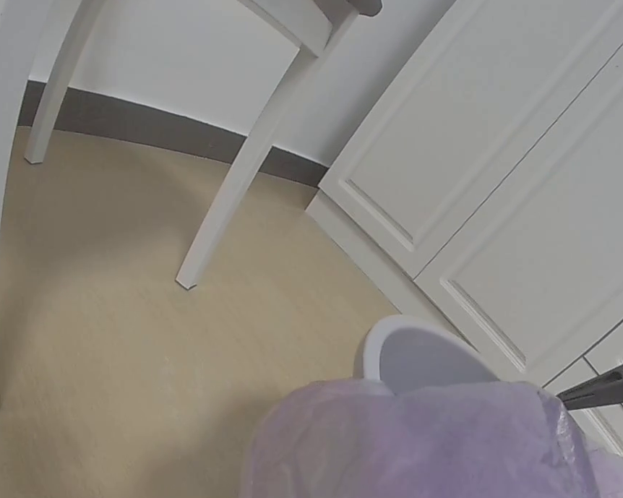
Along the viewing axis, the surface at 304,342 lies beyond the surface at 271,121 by 147 mm.
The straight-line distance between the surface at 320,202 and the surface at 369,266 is 248 mm.
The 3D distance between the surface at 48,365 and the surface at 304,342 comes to 382 mm.
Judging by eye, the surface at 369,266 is 1017 mm from the camera.
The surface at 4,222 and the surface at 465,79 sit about 973 mm from each other.
